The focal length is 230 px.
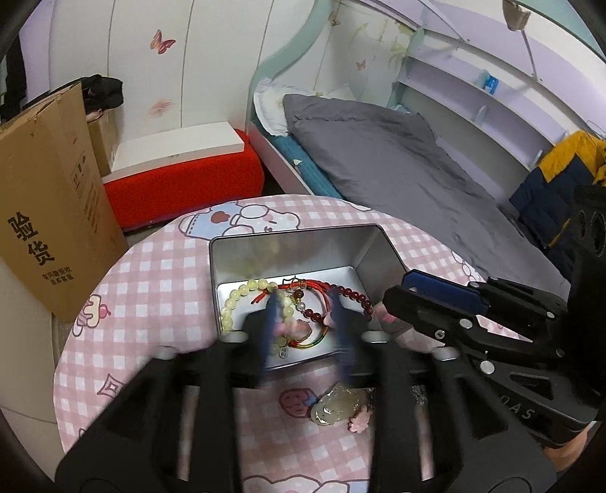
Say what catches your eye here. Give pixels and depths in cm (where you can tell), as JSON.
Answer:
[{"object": "silver tin", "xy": [373, 261], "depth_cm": 21.1}, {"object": "green jade pendant", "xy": [337, 404], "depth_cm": 14.8}, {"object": "pale bead bracelet", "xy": [242, 294]}, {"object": "round pink checked table", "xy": [152, 265], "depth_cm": 19.2}]

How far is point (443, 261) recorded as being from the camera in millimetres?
289

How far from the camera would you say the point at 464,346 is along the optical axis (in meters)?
0.074

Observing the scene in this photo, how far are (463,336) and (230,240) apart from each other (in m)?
0.150

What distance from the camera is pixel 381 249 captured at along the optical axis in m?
0.198

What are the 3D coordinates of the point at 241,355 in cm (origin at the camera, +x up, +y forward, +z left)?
(-4.2, 7.0, 2.2)

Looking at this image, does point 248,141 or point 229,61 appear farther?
point 248,141

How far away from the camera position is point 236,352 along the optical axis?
0.071 meters

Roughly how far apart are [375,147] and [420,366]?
1.044 metres

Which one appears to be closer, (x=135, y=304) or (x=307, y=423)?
(x=307, y=423)

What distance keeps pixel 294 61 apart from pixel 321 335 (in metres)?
1.363

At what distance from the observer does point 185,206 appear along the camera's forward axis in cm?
100.4

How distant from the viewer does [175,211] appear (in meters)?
0.989

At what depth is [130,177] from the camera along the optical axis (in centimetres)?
76.4

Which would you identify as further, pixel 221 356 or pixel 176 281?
pixel 176 281

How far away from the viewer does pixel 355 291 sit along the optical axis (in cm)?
22.2

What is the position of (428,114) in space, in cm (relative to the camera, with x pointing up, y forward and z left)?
(90.0, 141.9, -93.0)

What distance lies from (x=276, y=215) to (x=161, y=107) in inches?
43.72
